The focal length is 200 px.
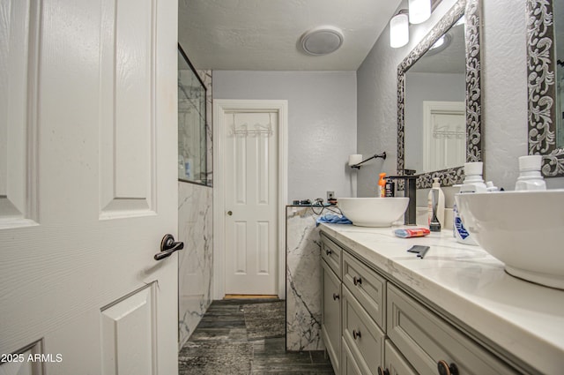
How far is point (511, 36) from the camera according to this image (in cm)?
70

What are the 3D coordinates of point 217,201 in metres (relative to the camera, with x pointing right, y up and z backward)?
(-0.68, -0.15, -2.12)

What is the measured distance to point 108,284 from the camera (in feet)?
1.43

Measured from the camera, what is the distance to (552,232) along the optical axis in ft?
0.90

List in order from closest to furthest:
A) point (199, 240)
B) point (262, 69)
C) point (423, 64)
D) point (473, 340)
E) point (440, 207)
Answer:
point (473, 340)
point (440, 207)
point (423, 64)
point (199, 240)
point (262, 69)

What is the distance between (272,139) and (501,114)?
1.73 m

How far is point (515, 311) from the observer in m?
0.26

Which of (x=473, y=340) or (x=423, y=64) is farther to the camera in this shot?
(x=423, y=64)

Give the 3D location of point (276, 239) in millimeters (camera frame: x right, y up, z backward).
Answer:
(-62, -559, -2174)

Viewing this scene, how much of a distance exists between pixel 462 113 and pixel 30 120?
53.4 inches

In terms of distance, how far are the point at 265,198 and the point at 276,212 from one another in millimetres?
183

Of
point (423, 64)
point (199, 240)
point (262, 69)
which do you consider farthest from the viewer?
point (262, 69)

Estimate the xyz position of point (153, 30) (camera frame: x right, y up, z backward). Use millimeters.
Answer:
(-379, 464, -598)

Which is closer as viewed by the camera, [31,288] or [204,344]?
[31,288]

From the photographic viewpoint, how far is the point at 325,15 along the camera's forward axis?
145 centimetres

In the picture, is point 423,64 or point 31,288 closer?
point 31,288

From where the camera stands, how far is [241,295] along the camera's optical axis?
7.02 ft

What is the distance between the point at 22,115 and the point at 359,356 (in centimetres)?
109

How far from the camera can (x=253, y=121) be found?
2.19 m

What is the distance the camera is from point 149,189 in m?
0.57

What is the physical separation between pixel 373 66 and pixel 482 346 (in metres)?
2.00

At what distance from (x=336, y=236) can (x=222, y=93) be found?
190 centimetres

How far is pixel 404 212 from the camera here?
39.4 inches
